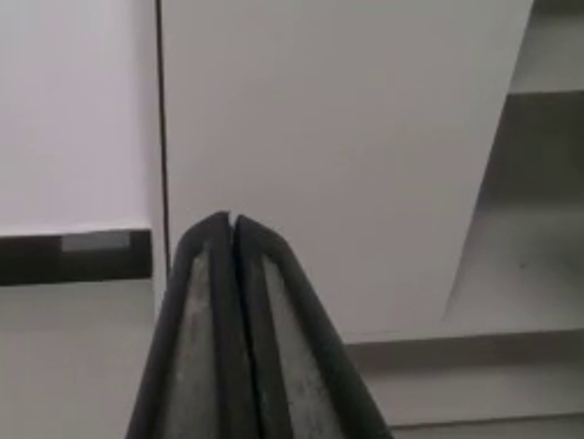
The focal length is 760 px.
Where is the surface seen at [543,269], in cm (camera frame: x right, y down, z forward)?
(21.3, 4.5, 69.6)

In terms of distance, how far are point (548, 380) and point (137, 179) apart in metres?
0.446

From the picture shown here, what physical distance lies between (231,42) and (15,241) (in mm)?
410

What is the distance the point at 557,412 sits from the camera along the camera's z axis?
74.5 cm

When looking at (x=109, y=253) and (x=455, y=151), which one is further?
(x=109, y=253)

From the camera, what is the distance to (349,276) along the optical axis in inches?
22.63

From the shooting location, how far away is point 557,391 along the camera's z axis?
0.757 m

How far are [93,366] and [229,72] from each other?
379mm

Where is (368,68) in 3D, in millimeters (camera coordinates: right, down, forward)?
(42, -91, 479)

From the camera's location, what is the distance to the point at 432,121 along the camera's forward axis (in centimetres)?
51.2

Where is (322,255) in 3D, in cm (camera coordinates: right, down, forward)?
(1.8, 2.6, 55.7)

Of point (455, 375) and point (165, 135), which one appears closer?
point (165, 135)

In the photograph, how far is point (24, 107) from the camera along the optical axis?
0.680 metres

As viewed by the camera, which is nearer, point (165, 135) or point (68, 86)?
point (165, 135)

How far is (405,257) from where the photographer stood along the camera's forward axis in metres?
0.576

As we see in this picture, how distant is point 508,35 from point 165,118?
21.4 centimetres

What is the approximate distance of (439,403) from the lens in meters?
0.730

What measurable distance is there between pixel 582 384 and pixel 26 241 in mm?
568

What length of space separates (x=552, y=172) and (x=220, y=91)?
44.9 centimetres

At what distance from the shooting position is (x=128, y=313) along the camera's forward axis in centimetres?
76.9

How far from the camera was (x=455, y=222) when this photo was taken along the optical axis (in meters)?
0.566
